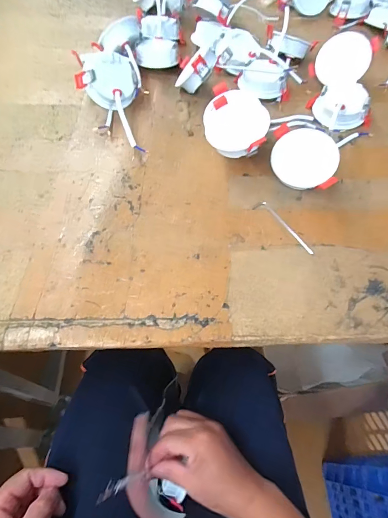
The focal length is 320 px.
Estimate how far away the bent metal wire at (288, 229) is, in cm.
35.1
